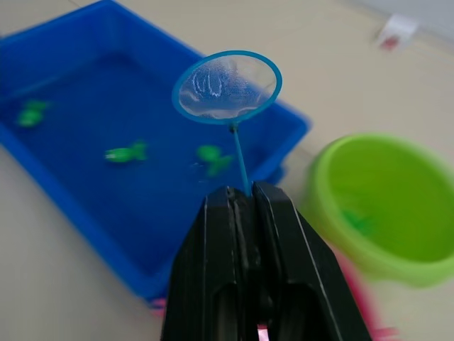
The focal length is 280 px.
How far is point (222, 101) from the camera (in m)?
0.192
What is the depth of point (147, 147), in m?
0.301
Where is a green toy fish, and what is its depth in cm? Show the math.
Location: (136, 152)
Edge pixels: (105, 154), (145, 150)
Apparent size = sqrt((145 - 105)^2 + (154 - 150)^2) = 40 px
True size: about 4.0 cm
Depth = focal length * true size / apparent size = 280 * 4.0 / 40 = 28.0 cm
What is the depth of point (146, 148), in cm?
30.0
